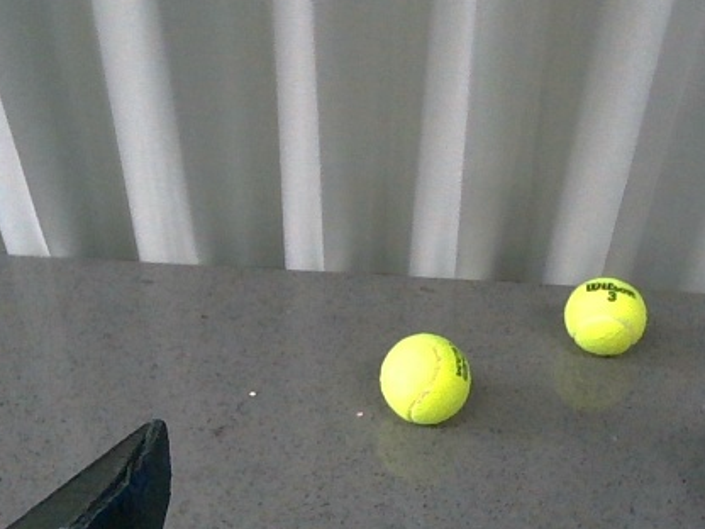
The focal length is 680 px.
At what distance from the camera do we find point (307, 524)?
0.413 metres

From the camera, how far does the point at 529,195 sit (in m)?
0.670

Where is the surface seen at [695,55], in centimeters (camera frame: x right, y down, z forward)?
(30.1, -18.3, 59.0)

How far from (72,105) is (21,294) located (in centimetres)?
18.6

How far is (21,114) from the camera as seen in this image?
0.645 m

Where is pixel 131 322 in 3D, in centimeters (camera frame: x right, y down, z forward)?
(-19.8, 5.3, 61.1)

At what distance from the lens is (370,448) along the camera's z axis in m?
0.475

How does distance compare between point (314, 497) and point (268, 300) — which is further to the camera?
point (268, 300)

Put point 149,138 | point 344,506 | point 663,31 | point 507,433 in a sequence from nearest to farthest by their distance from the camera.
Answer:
point 344,506, point 507,433, point 663,31, point 149,138

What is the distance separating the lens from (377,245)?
71.0cm

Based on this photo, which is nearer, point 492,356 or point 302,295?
point 492,356

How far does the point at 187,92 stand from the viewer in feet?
2.070

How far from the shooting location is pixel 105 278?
0.682 meters

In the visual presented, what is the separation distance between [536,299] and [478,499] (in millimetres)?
288

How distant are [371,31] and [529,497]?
1.326ft

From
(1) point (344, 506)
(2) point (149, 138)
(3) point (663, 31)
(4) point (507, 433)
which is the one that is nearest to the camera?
(1) point (344, 506)

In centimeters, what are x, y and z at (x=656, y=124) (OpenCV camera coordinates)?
(27.7, -12.7, 61.1)

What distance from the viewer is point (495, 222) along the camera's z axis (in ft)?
2.214

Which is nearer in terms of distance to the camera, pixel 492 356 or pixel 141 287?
pixel 492 356

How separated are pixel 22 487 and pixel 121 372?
12.9 centimetres

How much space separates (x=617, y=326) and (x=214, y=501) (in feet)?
1.148

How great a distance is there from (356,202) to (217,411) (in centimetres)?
26.4

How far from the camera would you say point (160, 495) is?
96 mm
